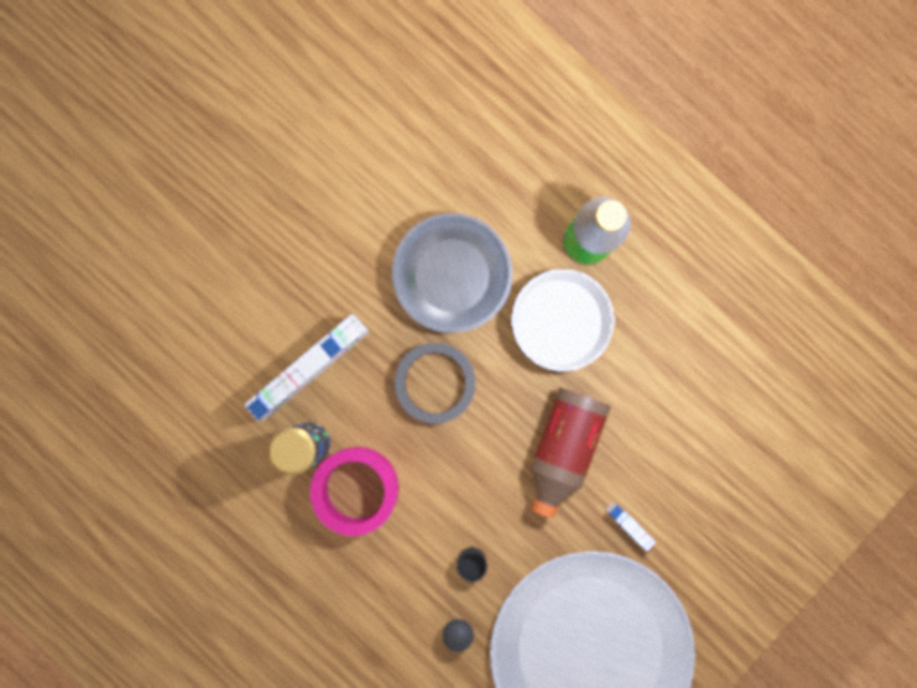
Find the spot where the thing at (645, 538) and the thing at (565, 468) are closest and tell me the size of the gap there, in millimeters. 47 millimeters
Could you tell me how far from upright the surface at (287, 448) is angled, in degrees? 90 deg
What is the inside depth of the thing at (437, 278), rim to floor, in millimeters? 34 millimeters
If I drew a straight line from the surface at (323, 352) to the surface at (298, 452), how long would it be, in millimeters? 140 millimeters
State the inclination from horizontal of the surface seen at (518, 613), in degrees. 21 deg
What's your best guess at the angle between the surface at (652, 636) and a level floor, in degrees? 1 deg
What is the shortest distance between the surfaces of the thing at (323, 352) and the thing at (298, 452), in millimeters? 32 millimeters
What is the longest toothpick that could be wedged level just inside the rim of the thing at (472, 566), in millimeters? 35 millimeters
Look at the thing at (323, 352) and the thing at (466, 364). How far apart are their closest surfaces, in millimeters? 56 millimeters
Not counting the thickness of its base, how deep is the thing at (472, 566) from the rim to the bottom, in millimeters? 23 millimeters
